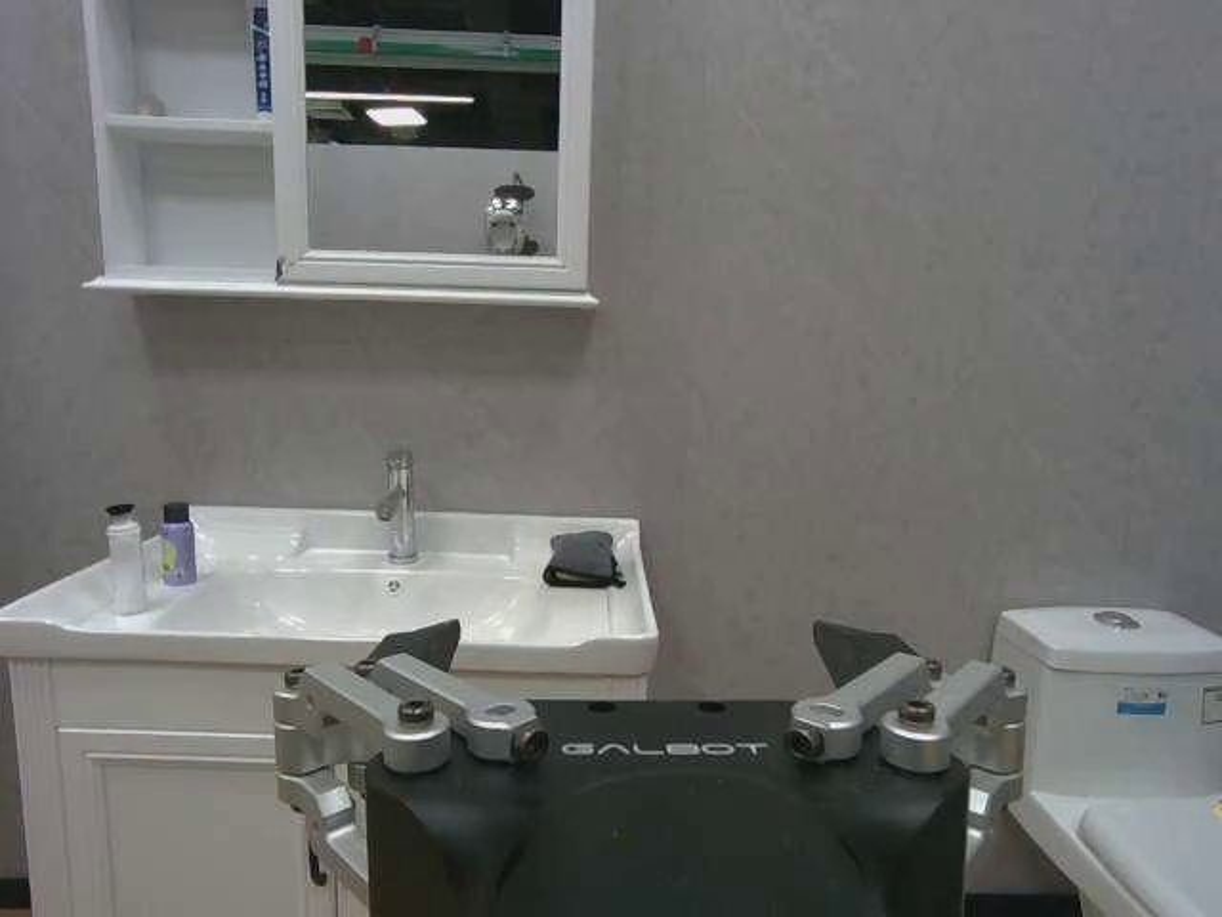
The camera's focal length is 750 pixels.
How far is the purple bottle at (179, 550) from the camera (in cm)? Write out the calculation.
Physical span ≈ 12.1 cm
Edge pixels: (179, 503), (179, 585)
Apparent span = 585 − 503 = 82 px
Depth = focal length × physical span ÷ apparent span = 750 × 12.1 ÷ 82 = 110.7 cm
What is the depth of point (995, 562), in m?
1.338
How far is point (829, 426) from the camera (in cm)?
130.2
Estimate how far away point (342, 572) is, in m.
1.222
